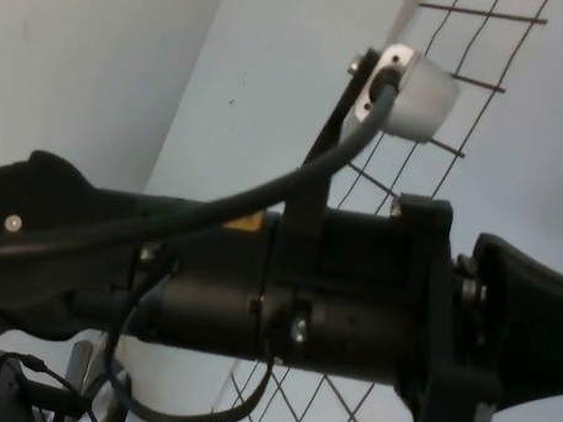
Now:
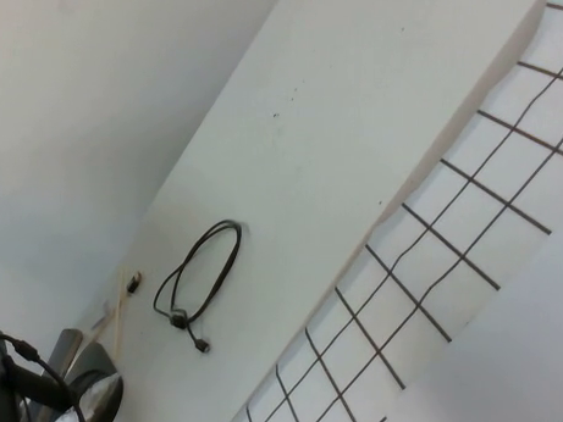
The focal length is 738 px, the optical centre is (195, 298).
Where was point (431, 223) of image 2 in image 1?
[365, 169]
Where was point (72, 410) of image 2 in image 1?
[86, 413]
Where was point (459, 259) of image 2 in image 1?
[389, 195]
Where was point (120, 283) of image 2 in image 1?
hidden
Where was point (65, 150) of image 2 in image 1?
hidden
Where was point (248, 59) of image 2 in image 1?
[204, 55]
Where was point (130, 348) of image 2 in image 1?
[132, 346]
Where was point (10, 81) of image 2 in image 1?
out of view
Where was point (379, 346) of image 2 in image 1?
hidden
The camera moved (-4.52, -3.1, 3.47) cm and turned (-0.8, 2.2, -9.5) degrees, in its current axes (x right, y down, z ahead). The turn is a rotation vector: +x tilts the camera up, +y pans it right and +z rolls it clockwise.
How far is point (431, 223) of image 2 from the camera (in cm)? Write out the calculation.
Same point in image 1: (365, 169)
Lens distortion: small
Without the rotation = (365, 169) rotated by (0.8, -2.2, 9.5) degrees = (355, 187)
Parallax in x = 355 - 431 = -76 px
Pixels from centre = 355 - 195 = 160 px
Depth = (focal length * move right - pixels from centre * move ahead) / parallax = (738 * (-4.52) - 160 * 3.47) / (-76) = (-3335.76 - 555.2) / (-76) = -3890.96 / (-76) = 51.2 cm
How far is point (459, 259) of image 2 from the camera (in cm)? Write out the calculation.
Same point in image 1: (389, 195)
Lens distortion: small
Without the rotation = (389, 195) rotated by (0.8, -2.2, 9.5) degrees = (374, 216)
Parallax in x = 374 - 459 = -85 px
Pixels from centre = 374 - 195 = 179 px
Depth = (focal length * move right - pixels from centre * move ahead) / parallax = (738 * (-4.52) - 179 * 3.47) / (-85) = (-3335.76 - 621.13) / (-85) = -3956.89 / (-85) = 46.6 cm
